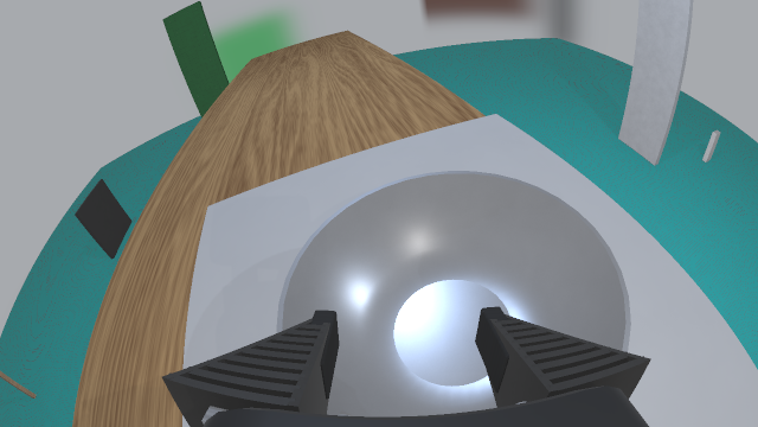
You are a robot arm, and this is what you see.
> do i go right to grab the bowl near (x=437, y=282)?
Yep
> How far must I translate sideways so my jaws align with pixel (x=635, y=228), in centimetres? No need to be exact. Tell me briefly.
About 21 centimetres right, I think.
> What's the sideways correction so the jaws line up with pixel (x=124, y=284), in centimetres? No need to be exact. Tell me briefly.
Looks like 30 centimetres left.
